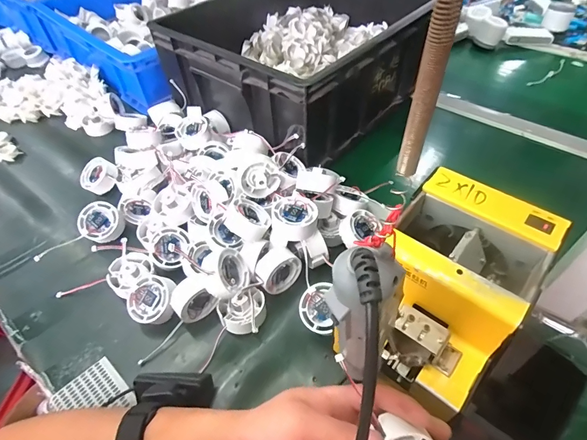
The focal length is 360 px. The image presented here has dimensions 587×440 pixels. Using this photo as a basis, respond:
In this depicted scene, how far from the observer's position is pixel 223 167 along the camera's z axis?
20.58 inches

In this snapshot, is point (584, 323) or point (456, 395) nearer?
point (456, 395)

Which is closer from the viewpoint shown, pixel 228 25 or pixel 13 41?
pixel 228 25

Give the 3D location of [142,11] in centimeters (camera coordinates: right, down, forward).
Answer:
(-37.0, -51.2, 89.1)

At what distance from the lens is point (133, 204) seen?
512mm

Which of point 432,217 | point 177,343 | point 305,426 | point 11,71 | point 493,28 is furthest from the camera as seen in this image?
point 11,71

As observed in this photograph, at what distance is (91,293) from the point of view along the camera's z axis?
46.0cm

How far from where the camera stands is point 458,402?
291 mm

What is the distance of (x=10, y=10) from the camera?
95.1 centimetres

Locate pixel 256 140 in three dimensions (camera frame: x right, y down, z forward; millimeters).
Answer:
(-56, -119, 544)

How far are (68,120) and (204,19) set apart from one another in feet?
1.11

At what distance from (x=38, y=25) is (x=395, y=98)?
84.3 centimetres

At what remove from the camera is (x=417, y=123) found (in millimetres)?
132

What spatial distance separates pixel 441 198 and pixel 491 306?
0.11 meters

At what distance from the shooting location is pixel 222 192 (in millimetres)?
477

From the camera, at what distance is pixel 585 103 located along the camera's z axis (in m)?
0.90

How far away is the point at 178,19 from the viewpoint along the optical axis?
63.9 cm

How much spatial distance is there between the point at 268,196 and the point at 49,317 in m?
0.31

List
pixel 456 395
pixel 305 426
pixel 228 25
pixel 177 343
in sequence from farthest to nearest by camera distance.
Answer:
pixel 228 25 > pixel 177 343 > pixel 456 395 > pixel 305 426

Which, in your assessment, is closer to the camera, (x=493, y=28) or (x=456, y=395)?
(x=456, y=395)

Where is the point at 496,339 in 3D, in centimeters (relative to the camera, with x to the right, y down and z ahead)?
(16.0, 9.5, 28.7)

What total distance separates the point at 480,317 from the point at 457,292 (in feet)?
0.09

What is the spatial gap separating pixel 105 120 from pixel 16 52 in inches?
18.15
